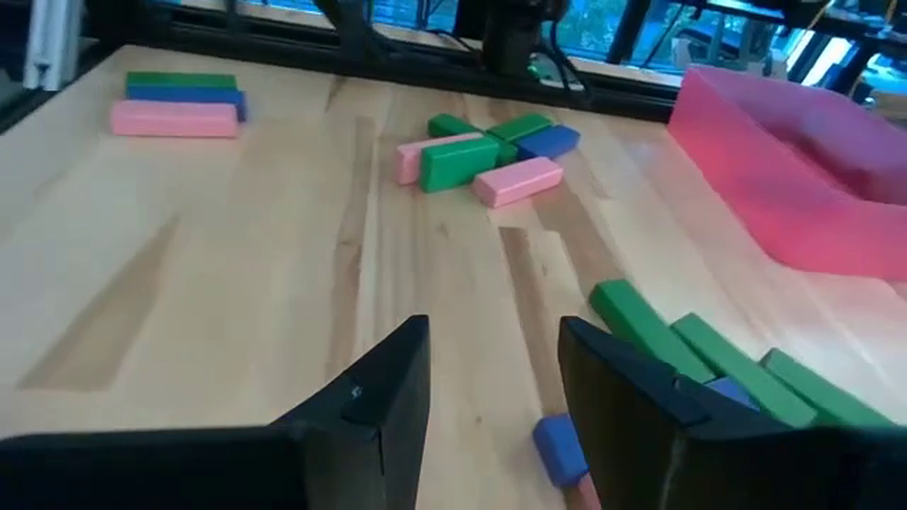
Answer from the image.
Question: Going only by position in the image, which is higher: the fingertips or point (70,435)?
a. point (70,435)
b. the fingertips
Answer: b

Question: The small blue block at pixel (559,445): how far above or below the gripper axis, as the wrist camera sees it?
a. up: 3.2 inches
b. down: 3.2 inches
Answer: b

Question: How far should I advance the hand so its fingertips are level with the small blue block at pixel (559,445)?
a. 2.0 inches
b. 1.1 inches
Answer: a

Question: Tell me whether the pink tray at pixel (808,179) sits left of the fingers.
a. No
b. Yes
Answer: a

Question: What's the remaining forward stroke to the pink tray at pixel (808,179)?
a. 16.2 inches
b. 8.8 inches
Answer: b

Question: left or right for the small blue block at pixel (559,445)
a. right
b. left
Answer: a

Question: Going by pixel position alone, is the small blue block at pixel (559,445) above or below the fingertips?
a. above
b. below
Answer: b

